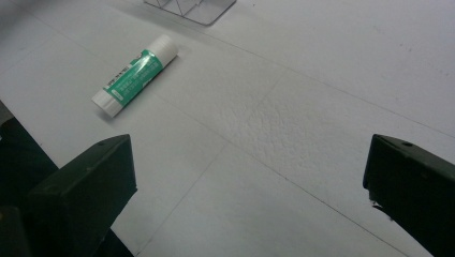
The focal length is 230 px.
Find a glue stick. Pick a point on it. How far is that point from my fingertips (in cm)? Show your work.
Where the fingertips would meet: pixel (245, 141), depth ~ 11.2 cm
Glue stick: pixel (134, 74), depth ~ 22.1 cm
Forward = object depth - fingertip depth = 22.1 - 11.2 = 10.9 cm
Right of the fingertips ~ -9.6 cm
Down from the fingertips ~ -5.8 cm
Distance = sqrt(forward**2 + right**2 + down**2) = sqrt(10.9**2 + (-9.6)**2 + (-5.8)**2) = 15.6 cm
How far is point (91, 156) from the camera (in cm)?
7.4
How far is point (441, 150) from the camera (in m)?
0.164
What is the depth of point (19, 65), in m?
0.297
